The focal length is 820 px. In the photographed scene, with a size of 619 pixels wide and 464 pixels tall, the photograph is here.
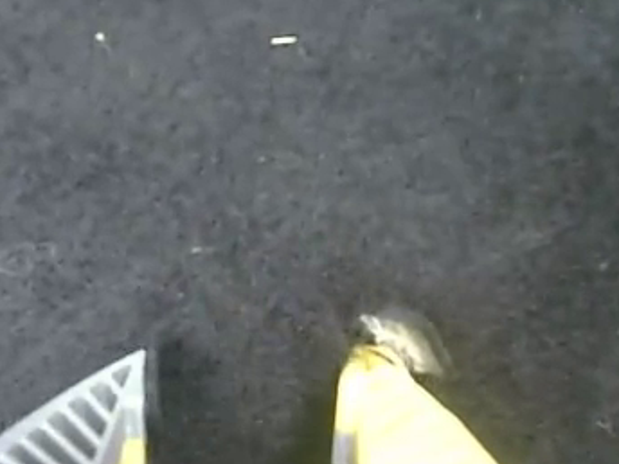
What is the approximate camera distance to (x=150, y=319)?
11.5cm

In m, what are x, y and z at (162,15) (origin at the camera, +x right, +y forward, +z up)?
(-0.019, 0.107, 0.028)

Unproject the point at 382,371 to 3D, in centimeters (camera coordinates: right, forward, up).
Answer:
(1.0, 11.7, -2.0)

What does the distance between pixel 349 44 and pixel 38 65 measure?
42 mm

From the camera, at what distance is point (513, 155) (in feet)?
0.389

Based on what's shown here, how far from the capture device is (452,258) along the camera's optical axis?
120mm

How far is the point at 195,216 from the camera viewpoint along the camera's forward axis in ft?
0.372

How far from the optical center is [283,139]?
0.113 m

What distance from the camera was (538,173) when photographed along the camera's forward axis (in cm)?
12.0

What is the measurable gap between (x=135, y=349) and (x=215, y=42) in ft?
0.147

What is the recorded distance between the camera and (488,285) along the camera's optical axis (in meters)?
0.122

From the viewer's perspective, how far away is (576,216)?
12.2 centimetres

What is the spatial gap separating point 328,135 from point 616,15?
0.041 metres

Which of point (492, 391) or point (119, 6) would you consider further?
point (492, 391)

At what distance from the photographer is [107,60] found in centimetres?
10.7

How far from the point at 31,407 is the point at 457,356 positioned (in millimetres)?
63

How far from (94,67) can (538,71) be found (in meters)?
0.060

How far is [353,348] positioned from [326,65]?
1.59 inches

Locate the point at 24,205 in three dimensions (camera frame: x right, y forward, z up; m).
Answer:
(-0.039, 0.109, 0.004)
